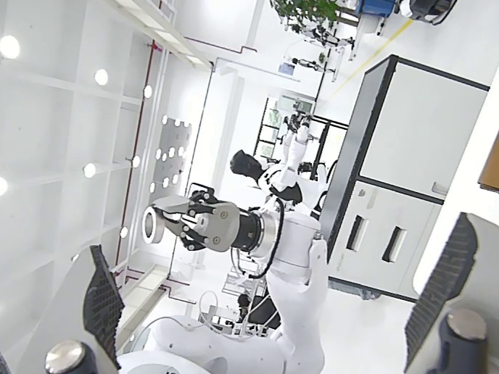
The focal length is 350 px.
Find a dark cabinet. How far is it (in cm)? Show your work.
Pixel: (390, 184)
Endpoints: (357, 288), (430, 67)
Span in the image = √((430 − 357)² + (288 − 67)²) = 233 px
Physical span ≈ 76.6 cm
Distance = focal length × physical span ÷ span in the image = 350 × 76.6 ÷ 233 = 115.1 cm
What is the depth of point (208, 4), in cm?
571.6
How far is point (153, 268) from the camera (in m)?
6.54
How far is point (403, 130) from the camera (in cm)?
106.0
